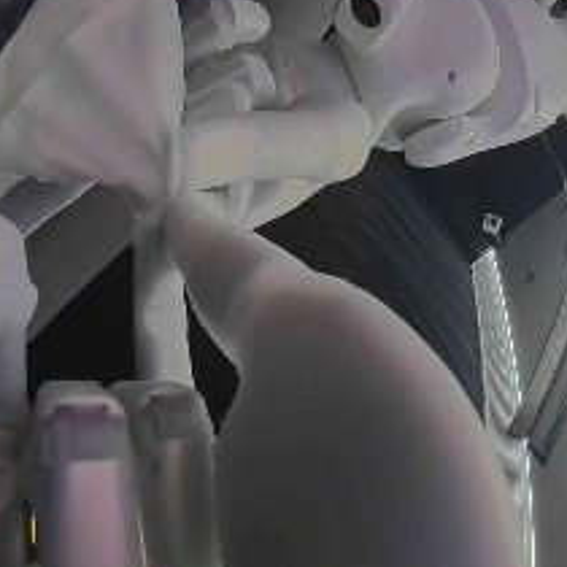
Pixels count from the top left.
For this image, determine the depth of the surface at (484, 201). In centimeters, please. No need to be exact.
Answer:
251 cm
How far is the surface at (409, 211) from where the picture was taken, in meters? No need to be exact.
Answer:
2.28 m
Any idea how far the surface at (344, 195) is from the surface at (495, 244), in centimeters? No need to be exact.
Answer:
150 cm
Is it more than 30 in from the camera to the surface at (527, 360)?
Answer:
Yes
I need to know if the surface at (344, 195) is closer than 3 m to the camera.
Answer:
Yes
